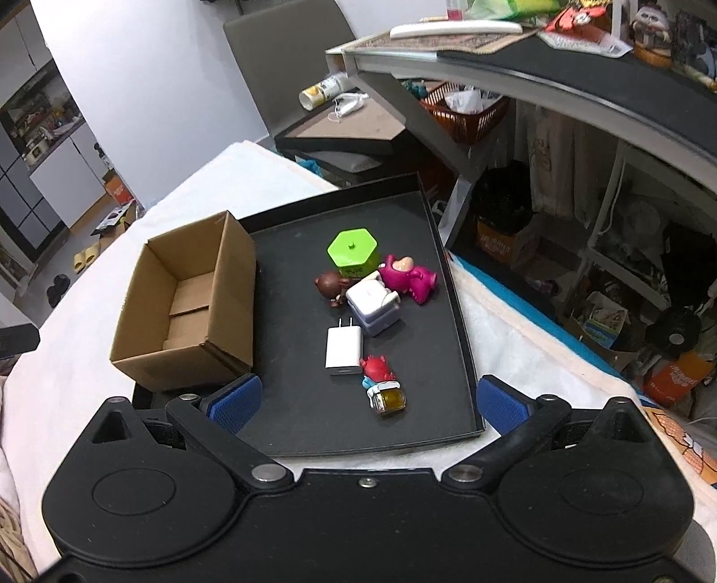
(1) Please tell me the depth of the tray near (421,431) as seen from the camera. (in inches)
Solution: Approx. 11.2 inches.
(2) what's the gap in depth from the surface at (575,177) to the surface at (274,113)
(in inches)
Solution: Approx. 11.8 inches.
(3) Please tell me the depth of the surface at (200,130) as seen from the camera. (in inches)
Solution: Approx. 54.3 inches.
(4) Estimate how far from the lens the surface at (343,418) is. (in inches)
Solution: Approx. 12.1 inches.
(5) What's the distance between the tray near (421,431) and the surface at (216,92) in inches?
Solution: Approx. 68.3 inches.
